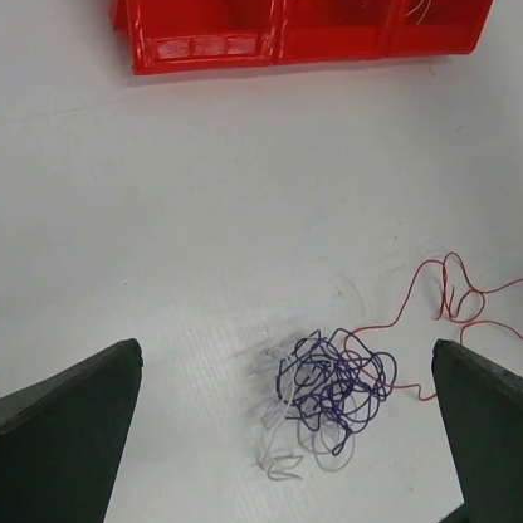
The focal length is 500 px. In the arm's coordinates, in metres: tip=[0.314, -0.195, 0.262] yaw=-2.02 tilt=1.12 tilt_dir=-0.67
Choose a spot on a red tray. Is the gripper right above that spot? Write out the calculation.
Red tray: at (244, 13)
Where the gripper would land: (154, 373)
Offset right in the picture ≈ 0.055 m
Offset up in the picture ≈ 0.304 m
Picture right, in the arm's axes = (cos(yaw), sin(yaw)) = (cos(-2.02), sin(-2.02)) = (-0.434, -0.901)
Picture up, in the arm's axes = (-sin(yaw), cos(yaw)) = (0.901, -0.434)
Move = offset right · picture right + offset up · picture up = 0.055 · (-0.434, -0.901) + 0.304 · (0.901, -0.434) = (0.250, -0.181) m
New position = tip + move = (0.314, -0.195) + (0.250, -0.181) = (0.564, -0.376) m
Distance to move = √(0.250² + (-0.181)²) = 0.309 m
Lined up (within 0.02 m)? 0.309 ≥ 0.02, so no
